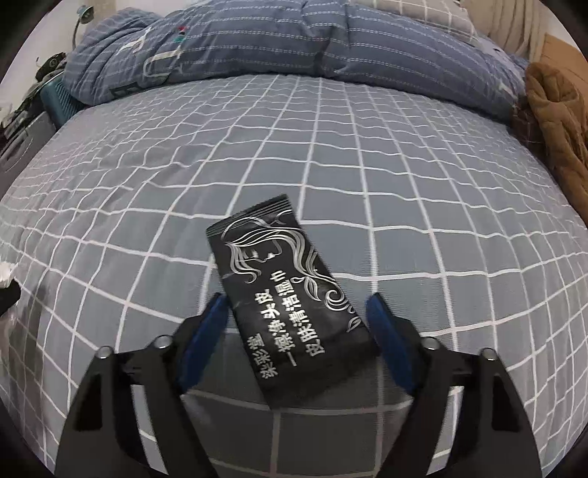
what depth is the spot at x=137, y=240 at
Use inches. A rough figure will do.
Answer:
Close to 5 inches.
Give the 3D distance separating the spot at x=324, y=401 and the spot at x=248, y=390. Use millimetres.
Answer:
It comes to 36 millimetres.
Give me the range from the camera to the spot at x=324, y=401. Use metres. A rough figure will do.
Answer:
Depth: 0.09 metres.
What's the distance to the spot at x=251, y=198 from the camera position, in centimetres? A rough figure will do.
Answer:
Maybe 16 centimetres.
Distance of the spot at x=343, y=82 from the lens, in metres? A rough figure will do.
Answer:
The spot at x=343, y=82 sits about 0.42 metres away.
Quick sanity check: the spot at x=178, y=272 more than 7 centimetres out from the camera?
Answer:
yes
